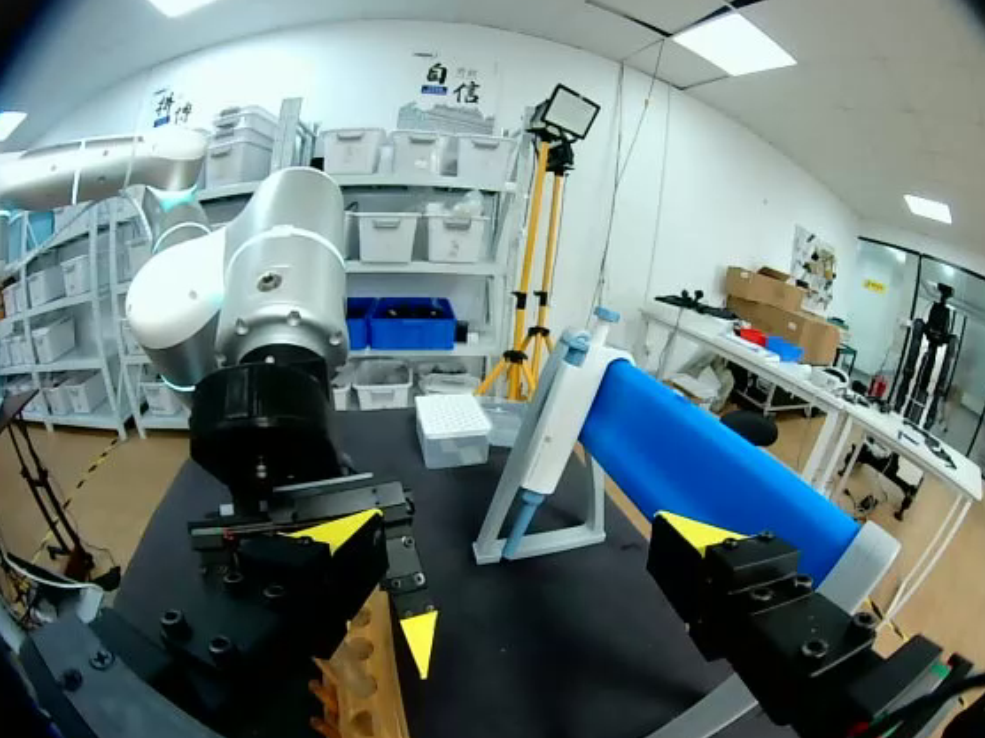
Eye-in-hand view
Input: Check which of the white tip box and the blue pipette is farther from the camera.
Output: white tip box
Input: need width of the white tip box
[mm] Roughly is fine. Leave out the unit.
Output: 112
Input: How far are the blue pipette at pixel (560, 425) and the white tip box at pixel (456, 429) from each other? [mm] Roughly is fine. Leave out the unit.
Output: 320
